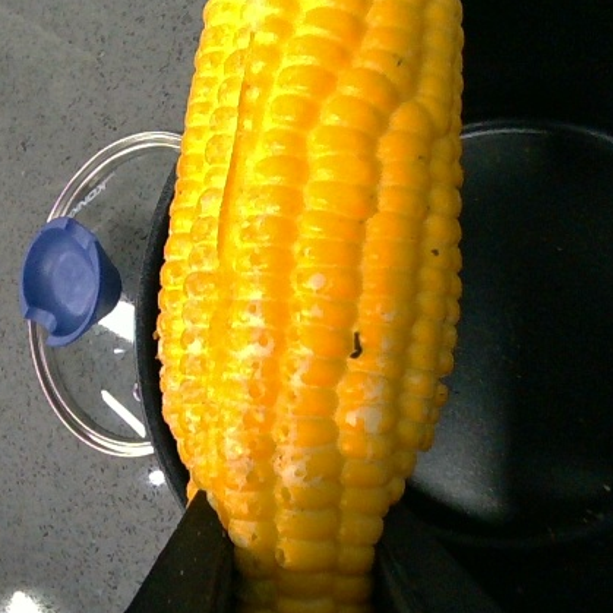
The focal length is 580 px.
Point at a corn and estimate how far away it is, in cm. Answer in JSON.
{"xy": [309, 293], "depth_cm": 7.5}
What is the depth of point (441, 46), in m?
0.082
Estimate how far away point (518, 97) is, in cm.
18.5
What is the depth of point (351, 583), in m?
0.075
